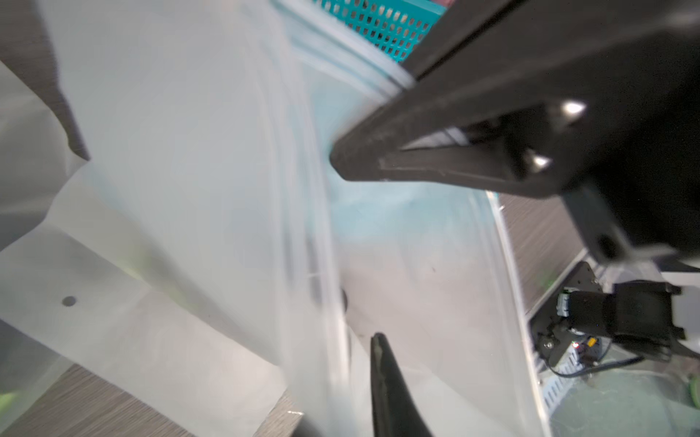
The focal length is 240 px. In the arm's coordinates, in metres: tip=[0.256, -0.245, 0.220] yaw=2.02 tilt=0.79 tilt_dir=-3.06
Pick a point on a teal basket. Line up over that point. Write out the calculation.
Teal basket: at (395, 23)
Spot straight below the gripper: (297, 302)
Gap right in the image ≈ 0.093 m
Gap up in the image ≈ 0.315 m
Image right, in the arm's axes = (cos(yaw), sin(yaw)) = (cos(2.02), sin(2.02)) = (-0.434, 0.901)
Image up, in the arm's axes = (-sin(yaw), cos(yaw)) = (-0.901, -0.434)
Move = gap right × image right + gap up × image up = 0.093 × (-0.434, 0.901) + 0.315 × (-0.901, -0.434) = (-0.324, -0.053) m
New position = tip + move = (0.256, -0.245) + (-0.324, -0.053) = (-0.068, -0.298) m
Distance to move = √((-0.324)² + (-0.053)²) = 0.328 m
Lined up before moving (within 0.02 m)? 0.328 ≥ 0.02, so no
